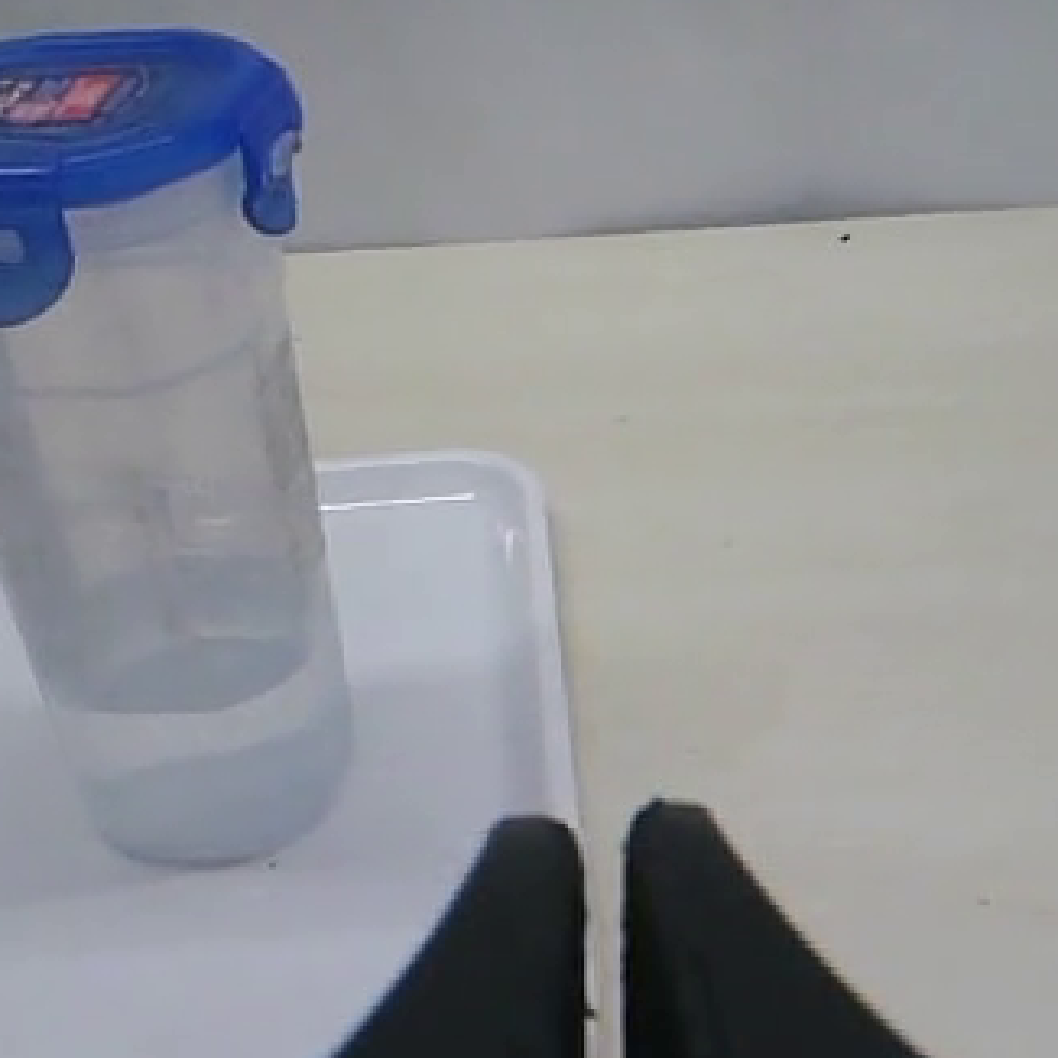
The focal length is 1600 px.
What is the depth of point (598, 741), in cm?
41.5
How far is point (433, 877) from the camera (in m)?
0.379
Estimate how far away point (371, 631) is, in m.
0.460
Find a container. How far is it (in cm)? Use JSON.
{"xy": [69, 206], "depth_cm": 27.1}
